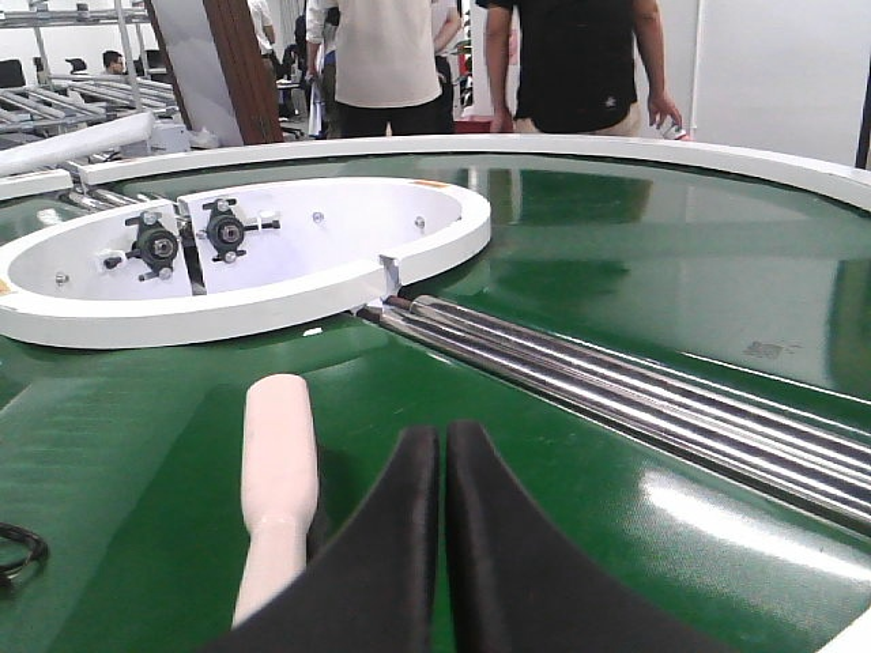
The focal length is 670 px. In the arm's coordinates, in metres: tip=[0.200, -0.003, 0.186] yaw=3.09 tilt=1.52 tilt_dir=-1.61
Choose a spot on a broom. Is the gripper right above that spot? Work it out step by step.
Broom: at (279, 476)
Where the gripper would land: below the picture
Offset right in the picture ≈ -0.081 m
Offset up in the picture ≈ 0.167 m
Picture right, in the arm's axes = (cos(yaw), sin(yaw)) = (cos(3.09), sin(3.09)) = (-0.999, 0.052)
Picture up, in the arm's axes = (-sin(yaw), cos(yaw)) = (-0.052, -0.999)
Move = offset right × picture right + offset up × picture up = -0.081 × (-0.999, 0.052) + 0.167 × (-0.052, -0.999) = (0.072, -0.171) m
Target = tip + move = (0.200, -0.003) + (0.072, -0.171) = (0.272, -0.174) m
Length of the move = √(0.072² + (-0.171)²) = 0.186 m
Lined up (within 0.02 m)? 0.186 ≥ 0.02, so no
